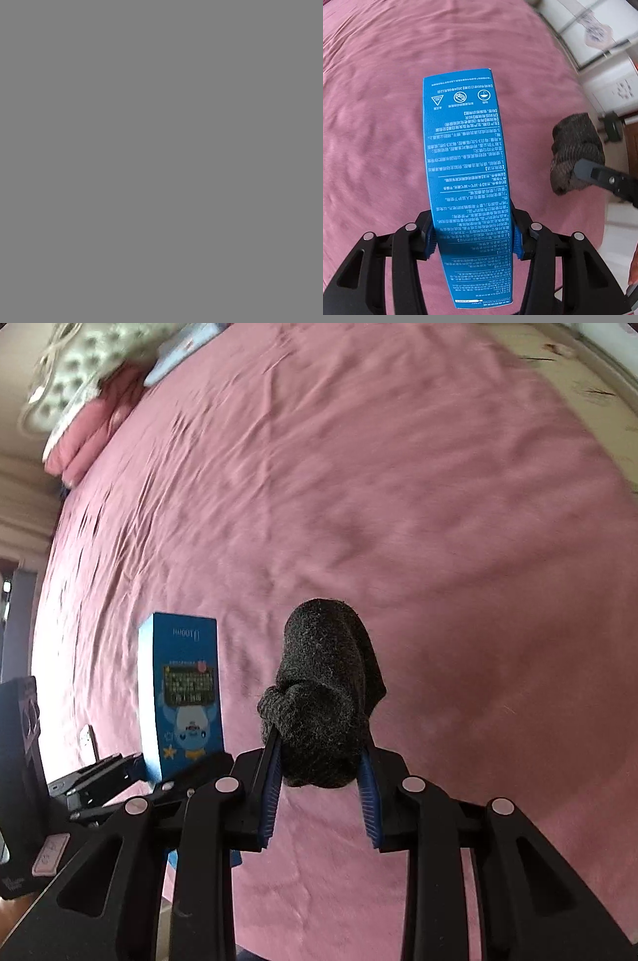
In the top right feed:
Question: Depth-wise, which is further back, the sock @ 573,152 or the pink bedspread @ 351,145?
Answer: The pink bedspread.

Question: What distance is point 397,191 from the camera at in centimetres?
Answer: 15.2 cm.

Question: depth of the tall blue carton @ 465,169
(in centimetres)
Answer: 7.7 cm.

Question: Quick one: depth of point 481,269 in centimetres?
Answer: 7.4 cm.

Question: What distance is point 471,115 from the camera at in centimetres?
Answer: 7.9 cm.

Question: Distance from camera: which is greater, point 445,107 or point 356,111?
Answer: Point 356,111.

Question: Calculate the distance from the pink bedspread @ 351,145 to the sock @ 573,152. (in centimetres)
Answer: 24.3 cm.

